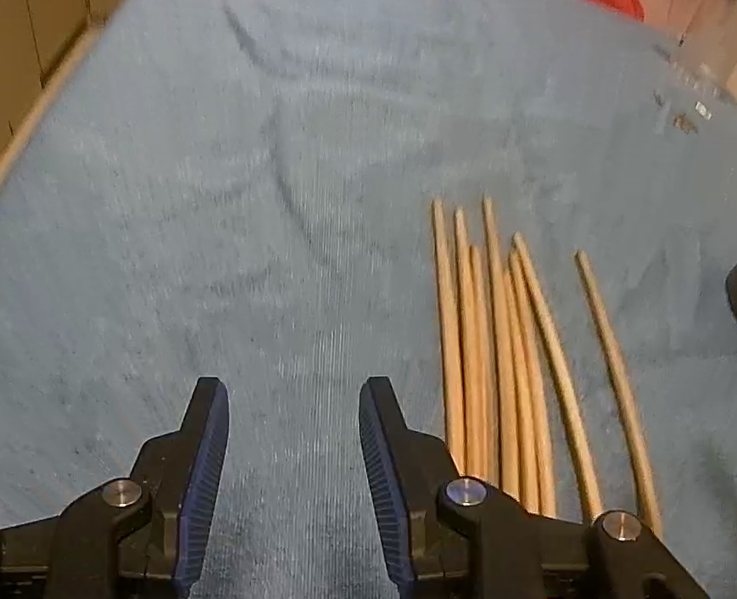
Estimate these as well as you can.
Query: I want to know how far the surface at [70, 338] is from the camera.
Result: 19.3 cm
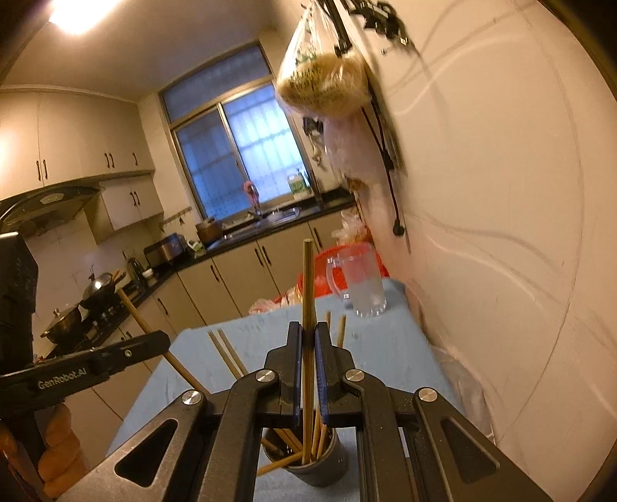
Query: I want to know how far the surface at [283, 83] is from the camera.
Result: 45.5 cm
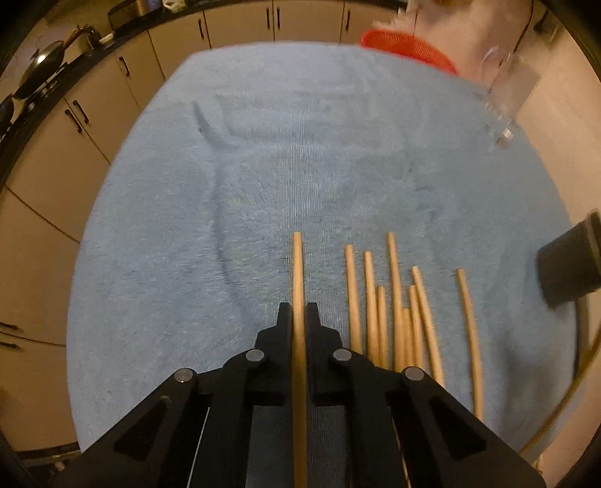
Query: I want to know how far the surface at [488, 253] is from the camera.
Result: 15.2 cm
